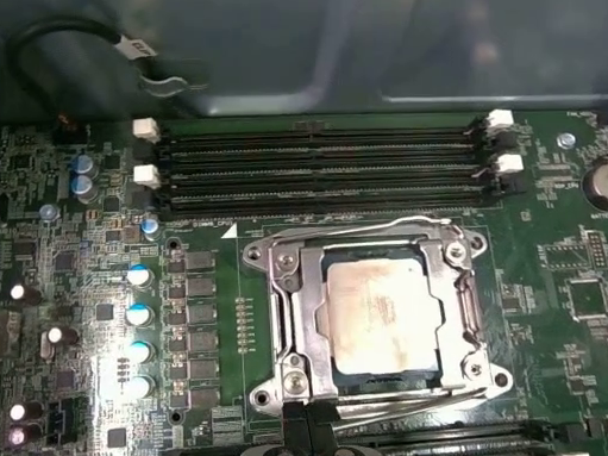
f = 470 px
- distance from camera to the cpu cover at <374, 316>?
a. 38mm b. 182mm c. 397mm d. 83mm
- b. 182mm
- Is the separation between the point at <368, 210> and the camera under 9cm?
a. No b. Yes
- a. No
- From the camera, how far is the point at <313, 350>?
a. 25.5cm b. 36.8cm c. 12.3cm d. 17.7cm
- d. 17.7cm
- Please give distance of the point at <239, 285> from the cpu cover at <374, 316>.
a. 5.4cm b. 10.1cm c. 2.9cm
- a. 5.4cm
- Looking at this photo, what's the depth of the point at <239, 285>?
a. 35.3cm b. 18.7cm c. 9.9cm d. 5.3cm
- b. 18.7cm
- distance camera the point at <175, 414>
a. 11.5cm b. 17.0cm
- b. 17.0cm
